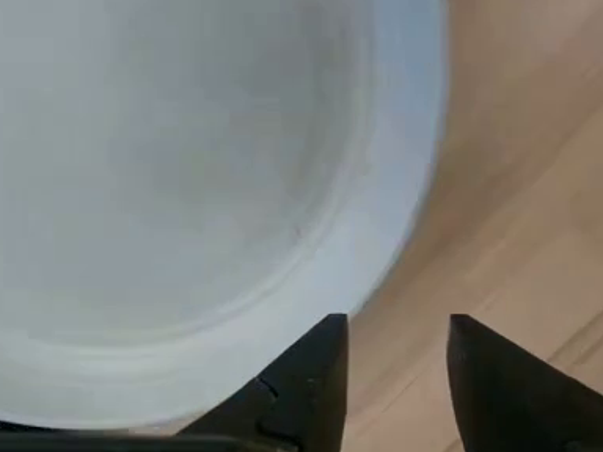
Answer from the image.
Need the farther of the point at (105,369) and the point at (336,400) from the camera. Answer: The point at (105,369)
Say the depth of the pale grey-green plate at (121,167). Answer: Approx. 162 mm
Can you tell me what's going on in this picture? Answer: A large, pale round dish lies on a light wooden surface, with part of it out of view. Two dark gripper fingers reach in from the bottom edge, near the dish's rim. The picture is a bit blurry.
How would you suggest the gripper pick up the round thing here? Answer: Gently, by its rim.
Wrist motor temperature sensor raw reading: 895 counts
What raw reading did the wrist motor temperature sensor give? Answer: 895 counts
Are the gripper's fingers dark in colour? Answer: Yes, they're dark.
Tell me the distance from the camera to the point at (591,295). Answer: Approx. 161 mm
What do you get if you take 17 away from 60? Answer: Taking 17 away from 60 leaves 43.
